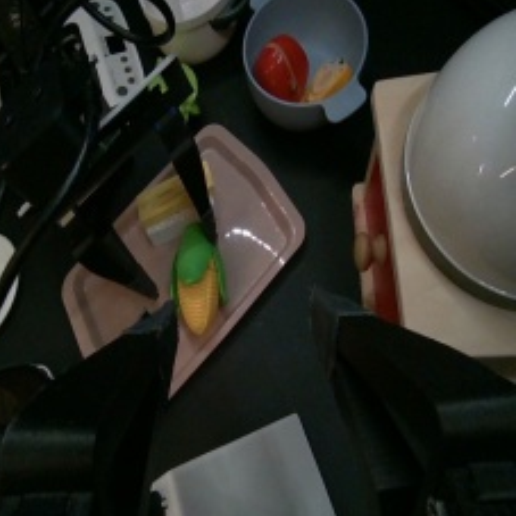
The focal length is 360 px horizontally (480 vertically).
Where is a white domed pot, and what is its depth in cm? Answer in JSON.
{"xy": [469, 117], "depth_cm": 18.2}
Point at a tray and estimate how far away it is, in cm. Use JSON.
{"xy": [251, 207], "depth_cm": 36.6}
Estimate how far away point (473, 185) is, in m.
0.182
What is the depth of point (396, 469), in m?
0.104
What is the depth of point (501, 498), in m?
0.068
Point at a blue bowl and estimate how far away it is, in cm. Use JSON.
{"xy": [319, 37], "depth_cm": 37.7}
